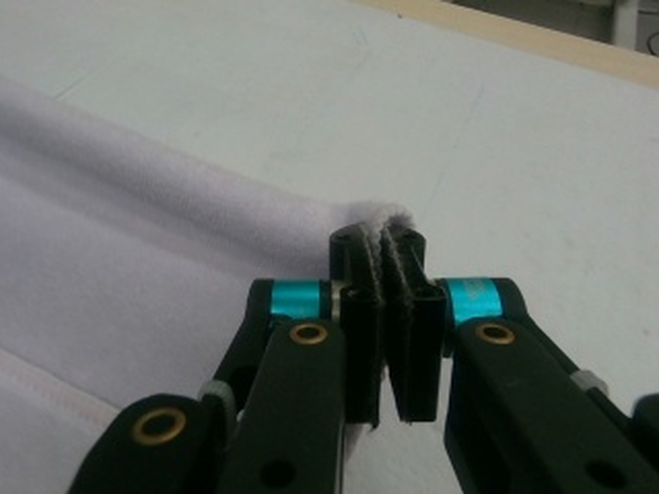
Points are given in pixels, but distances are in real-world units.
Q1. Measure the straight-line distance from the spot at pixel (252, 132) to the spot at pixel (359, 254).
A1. 14.9 centimeters

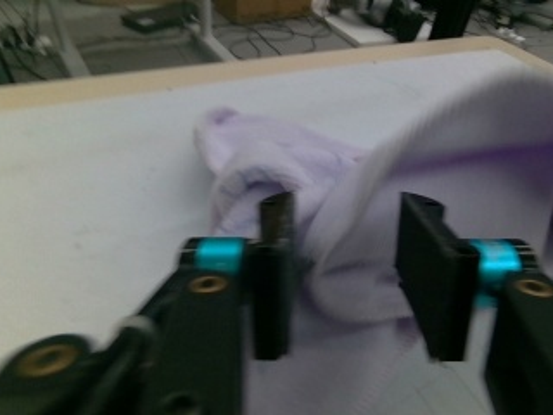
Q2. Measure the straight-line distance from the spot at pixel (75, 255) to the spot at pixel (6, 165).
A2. 8.4 centimeters

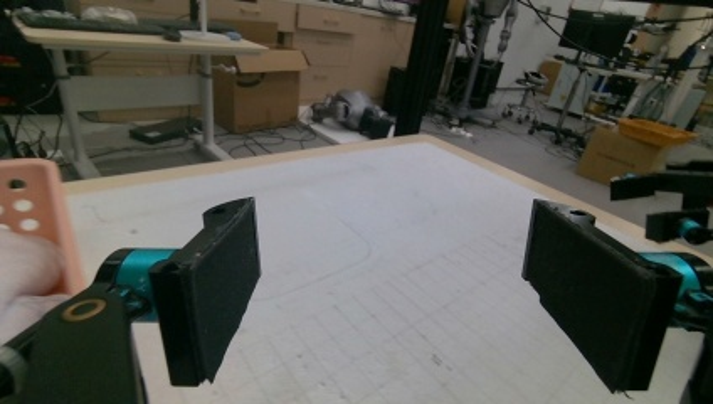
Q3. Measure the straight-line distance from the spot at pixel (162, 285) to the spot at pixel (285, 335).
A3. 20.9 centimeters

